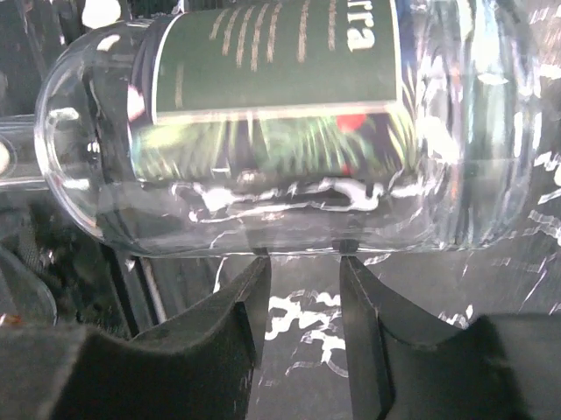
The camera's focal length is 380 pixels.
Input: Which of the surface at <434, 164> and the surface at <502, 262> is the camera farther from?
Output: Of the pair the surface at <434, 164> and the surface at <502, 262>, the one farther out is the surface at <502, 262>.
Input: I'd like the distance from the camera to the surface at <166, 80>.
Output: The depth of the surface at <166, 80> is 11.1 centimetres.
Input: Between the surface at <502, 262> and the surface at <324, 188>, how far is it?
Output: The distance of the surface at <324, 188> from the surface at <502, 262> is about 14.0 centimetres.
